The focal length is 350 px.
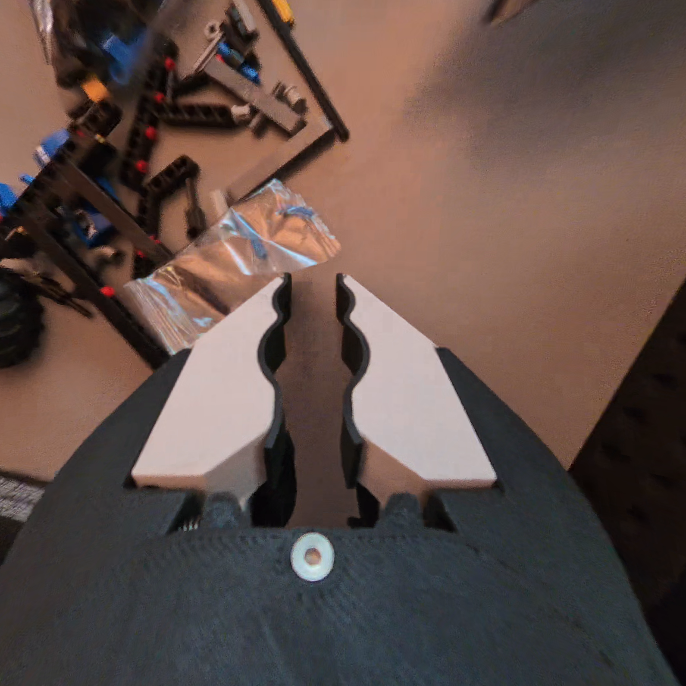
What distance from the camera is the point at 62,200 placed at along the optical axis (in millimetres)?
147

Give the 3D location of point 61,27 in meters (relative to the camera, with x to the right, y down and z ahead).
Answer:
(-0.119, -0.134, 0.127)

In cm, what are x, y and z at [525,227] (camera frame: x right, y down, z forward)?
(7.2, -4.8, 14.2)

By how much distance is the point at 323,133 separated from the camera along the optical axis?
0.141 m

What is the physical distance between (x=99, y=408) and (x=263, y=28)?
203mm

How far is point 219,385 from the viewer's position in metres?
0.081

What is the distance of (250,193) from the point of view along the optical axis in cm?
14.7

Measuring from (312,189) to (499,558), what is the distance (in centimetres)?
14.3

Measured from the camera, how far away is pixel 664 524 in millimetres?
181

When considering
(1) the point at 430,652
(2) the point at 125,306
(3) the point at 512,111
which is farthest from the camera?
(2) the point at 125,306

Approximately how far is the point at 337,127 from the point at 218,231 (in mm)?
68

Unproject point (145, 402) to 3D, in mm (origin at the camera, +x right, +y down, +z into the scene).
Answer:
(-45, 13, 76)

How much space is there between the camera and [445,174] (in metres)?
0.143

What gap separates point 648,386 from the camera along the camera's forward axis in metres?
0.175

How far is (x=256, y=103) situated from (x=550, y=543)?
0.173 m

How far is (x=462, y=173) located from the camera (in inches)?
5.60

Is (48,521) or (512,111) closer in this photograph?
(48,521)

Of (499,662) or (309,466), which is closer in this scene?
(499,662)

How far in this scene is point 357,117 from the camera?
144 millimetres

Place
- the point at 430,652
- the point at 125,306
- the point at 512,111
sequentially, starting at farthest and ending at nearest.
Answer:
the point at 125,306 > the point at 512,111 > the point at 430,652

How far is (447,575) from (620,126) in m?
0.167

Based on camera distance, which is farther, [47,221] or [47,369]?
[47,369]
